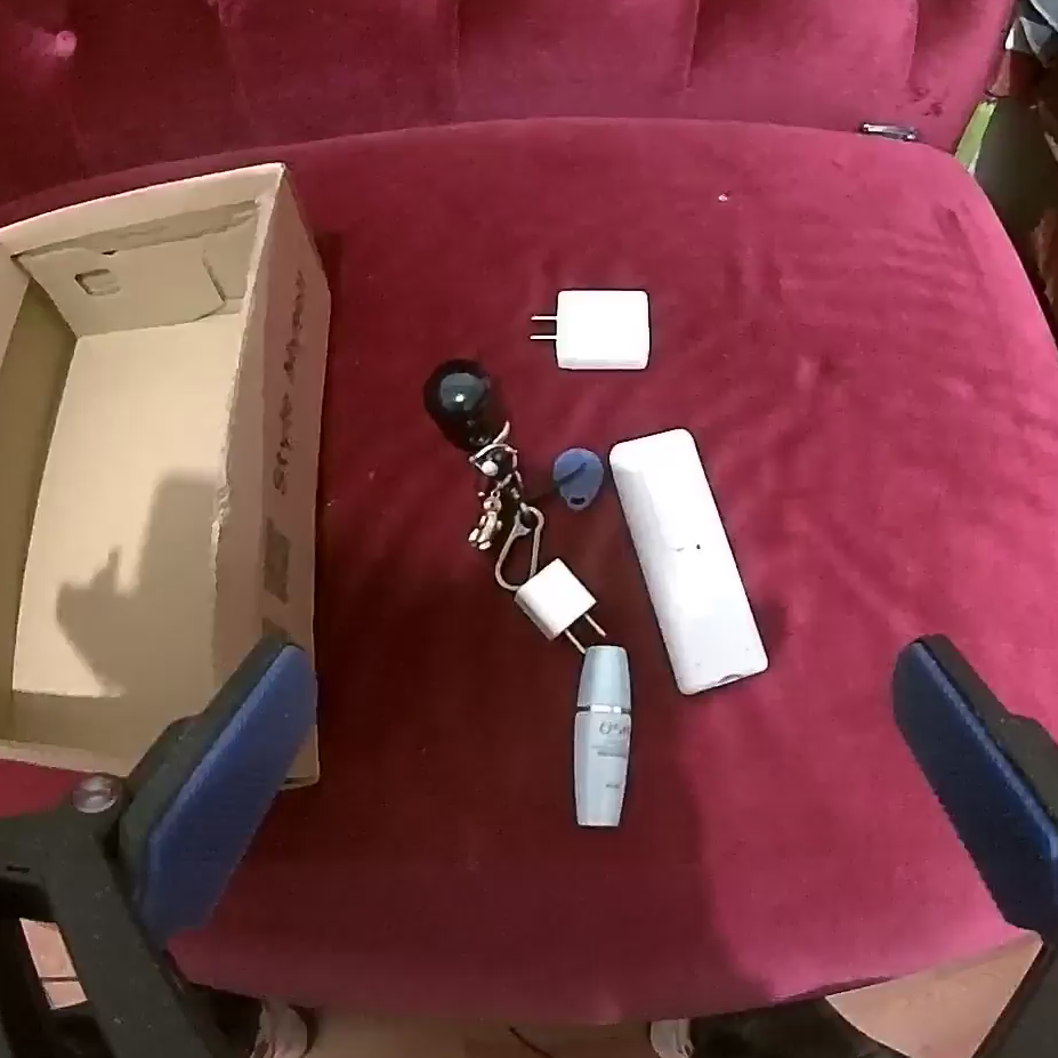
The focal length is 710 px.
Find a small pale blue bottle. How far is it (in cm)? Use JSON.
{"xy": [603, 733], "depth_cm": 30.1}
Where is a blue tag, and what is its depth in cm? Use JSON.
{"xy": [578, 468], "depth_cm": 37.1}
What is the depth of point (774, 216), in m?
0.462
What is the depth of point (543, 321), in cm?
41.4
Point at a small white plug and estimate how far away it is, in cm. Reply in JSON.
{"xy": [557, 596], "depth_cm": 32.8}
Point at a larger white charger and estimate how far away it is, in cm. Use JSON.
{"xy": [606, 328], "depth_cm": 38.3}
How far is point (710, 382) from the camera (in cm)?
40.2
